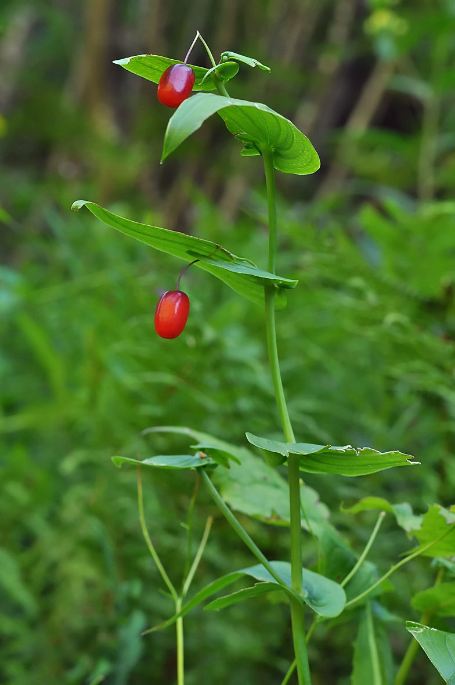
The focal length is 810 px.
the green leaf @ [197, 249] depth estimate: 207 mm
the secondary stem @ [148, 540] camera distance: 228 mm
